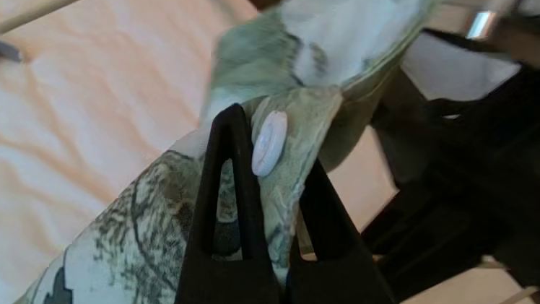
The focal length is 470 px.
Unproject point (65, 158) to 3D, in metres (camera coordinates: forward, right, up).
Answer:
(0.432, -0.199, -0.006)

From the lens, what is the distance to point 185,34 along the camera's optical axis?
0.572 m

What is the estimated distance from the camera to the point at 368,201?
494 millimetres

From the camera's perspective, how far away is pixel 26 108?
45.9 centimetres

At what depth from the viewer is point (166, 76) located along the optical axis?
0.523 m

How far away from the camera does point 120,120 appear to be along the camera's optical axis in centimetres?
47.3

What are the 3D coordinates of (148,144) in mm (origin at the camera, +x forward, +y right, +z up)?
(463, -124, 8)

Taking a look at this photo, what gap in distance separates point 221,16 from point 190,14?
0.041m

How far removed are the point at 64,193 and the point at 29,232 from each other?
0.046 metres

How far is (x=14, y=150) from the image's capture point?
426 mm

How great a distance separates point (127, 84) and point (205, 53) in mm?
106

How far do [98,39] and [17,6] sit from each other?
0.121 metres

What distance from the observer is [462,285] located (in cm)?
47.0

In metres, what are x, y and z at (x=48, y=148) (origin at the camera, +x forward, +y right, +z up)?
(0.435, -0.218, 0.004)

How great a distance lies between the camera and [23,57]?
500 mm

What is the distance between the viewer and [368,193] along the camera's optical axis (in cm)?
49.8
